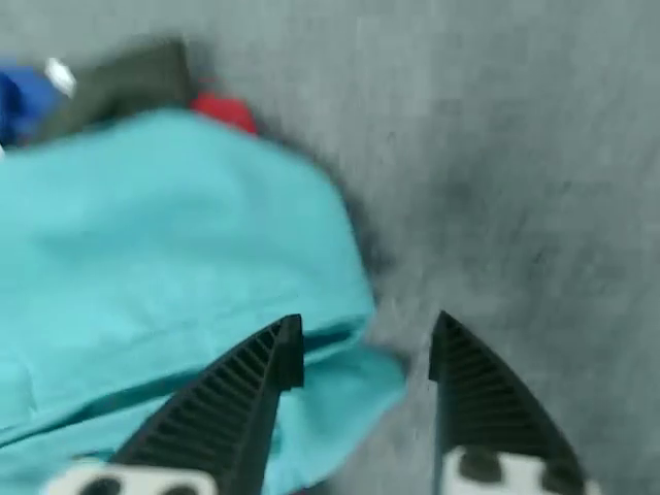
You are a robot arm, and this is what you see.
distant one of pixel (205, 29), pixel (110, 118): Pixel (205, 29).
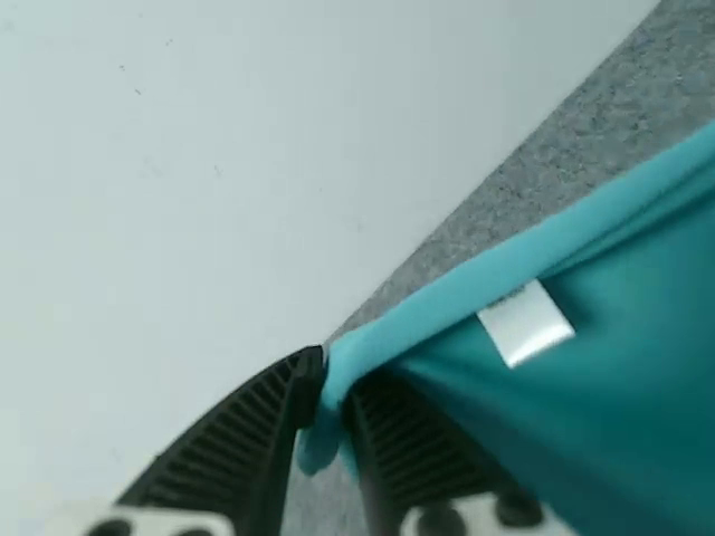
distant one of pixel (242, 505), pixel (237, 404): Pixel (237, 404).
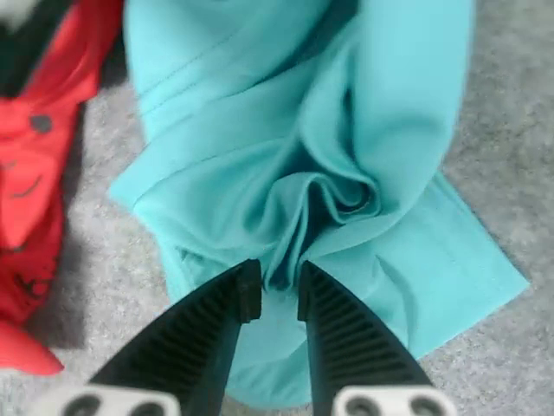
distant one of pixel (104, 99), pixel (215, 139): Pixel (104, 99).
